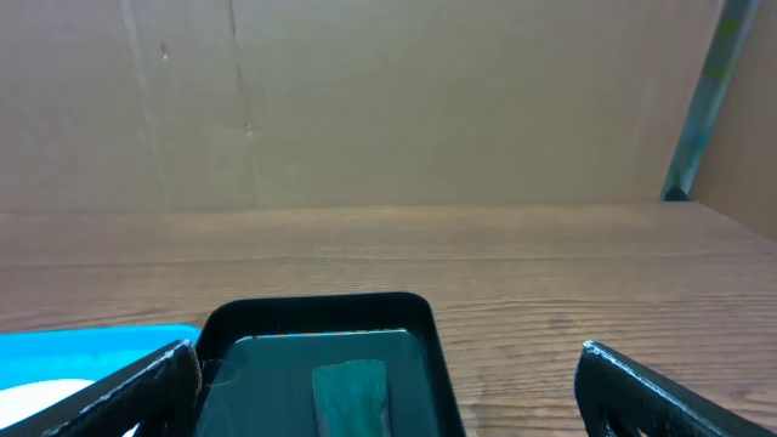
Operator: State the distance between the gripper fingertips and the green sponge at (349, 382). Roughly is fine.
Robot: Close to 8 in.
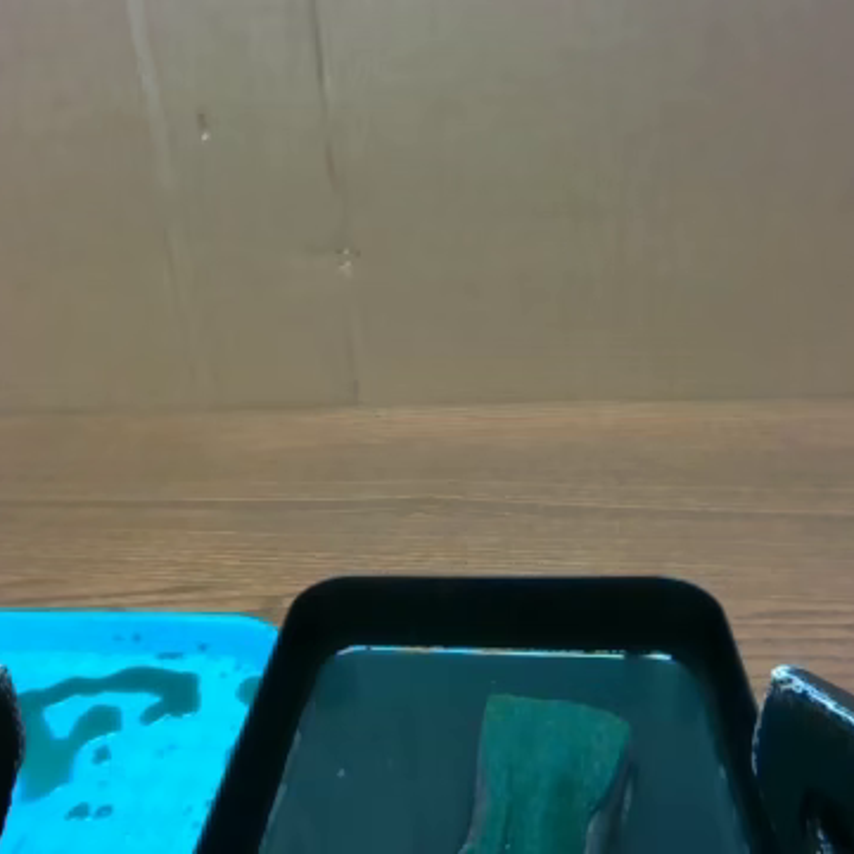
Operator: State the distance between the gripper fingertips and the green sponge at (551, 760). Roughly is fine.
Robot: Close to 10 in.
